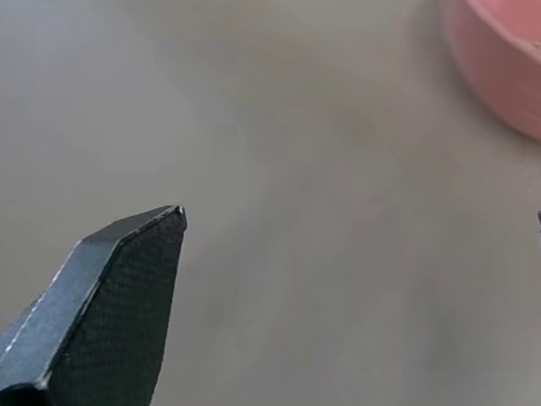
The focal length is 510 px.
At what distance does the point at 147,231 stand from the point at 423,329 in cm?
9.4

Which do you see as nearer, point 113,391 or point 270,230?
point 113,391

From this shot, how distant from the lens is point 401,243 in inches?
6.86

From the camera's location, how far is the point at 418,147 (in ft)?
0.683

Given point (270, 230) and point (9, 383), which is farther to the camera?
point (270, 230)

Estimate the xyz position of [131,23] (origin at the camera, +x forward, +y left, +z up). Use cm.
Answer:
(25.0, 6.7, 8.7)

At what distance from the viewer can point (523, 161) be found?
0.202m

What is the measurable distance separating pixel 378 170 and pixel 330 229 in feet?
0.118

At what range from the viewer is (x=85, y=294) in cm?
6.7

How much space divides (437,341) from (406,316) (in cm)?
1.3

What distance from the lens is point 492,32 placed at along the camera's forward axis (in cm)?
16.9

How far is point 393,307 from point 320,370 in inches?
1.26

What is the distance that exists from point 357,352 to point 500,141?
12.0 centimetres

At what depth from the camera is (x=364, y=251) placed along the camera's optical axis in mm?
174

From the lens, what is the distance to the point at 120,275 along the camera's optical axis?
0.074 m

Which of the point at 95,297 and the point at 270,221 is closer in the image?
the point at 95,297

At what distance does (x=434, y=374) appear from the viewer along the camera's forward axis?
0.132 meters

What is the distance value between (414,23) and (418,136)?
0.080 metres

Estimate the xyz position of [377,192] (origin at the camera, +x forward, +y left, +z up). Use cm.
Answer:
(19.3, -4.1, 0.4)

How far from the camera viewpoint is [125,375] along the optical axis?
7.5 centimetres

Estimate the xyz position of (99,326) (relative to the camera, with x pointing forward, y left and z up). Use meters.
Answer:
(0.068, 0.022, -0.016)
